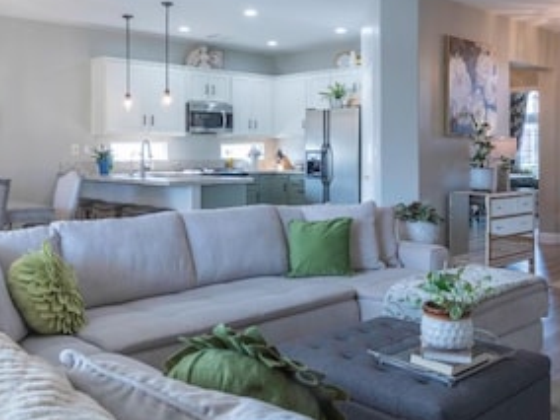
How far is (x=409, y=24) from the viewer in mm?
5744

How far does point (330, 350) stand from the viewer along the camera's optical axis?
8.16 feet

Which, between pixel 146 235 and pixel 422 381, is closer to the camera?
pixel 422 381

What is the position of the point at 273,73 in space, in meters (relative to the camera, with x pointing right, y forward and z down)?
(-0.11, 9.39, -2.05)

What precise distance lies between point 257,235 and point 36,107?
14.0 ft

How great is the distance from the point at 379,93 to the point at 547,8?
219cm

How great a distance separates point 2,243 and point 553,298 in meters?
4.22

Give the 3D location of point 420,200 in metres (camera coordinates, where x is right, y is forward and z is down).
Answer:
(1.29, 5.84, -0.10)

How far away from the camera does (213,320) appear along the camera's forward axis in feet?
9.39

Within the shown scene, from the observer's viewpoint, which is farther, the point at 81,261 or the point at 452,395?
the point at 81,261

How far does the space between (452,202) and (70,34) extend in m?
4.66

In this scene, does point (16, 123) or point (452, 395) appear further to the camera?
point (16, 123)

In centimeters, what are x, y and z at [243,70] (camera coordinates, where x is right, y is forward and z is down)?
(-53, 897, -202)

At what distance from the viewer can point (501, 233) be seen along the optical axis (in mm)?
6017

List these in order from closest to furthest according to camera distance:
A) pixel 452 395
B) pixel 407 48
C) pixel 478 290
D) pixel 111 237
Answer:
1. pixel 452 395
2. pixel 478 290
3. pixel 111 237
4. pixel 407 48

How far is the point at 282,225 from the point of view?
157 inches

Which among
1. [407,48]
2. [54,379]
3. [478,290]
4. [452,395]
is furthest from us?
[407,48]

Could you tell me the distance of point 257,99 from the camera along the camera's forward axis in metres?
9.00

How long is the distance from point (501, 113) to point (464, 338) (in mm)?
5191

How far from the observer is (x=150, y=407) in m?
1.01

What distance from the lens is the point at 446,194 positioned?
6178 mm

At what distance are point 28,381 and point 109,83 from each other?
22.4 feet

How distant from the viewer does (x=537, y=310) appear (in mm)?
3490
